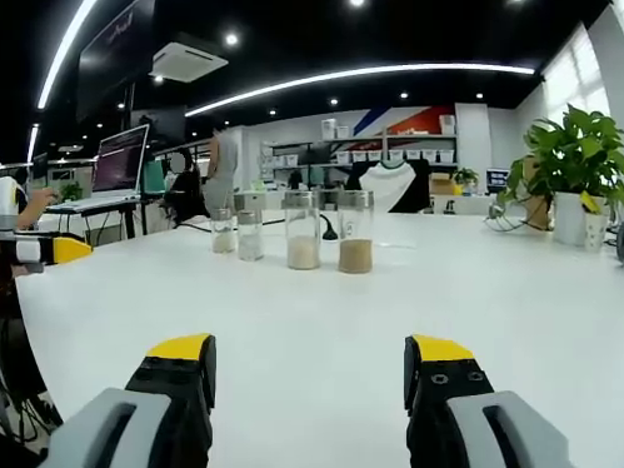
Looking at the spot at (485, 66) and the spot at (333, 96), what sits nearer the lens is the spot at (485, 66).
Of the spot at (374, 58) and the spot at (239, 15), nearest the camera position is the spot at (239, 15).
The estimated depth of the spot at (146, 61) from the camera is 53 cm.
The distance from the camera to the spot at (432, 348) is 9 cm.
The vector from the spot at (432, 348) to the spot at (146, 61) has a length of 87 cm.
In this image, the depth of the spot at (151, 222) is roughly 210 cm.
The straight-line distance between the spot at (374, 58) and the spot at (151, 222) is 378 cm.
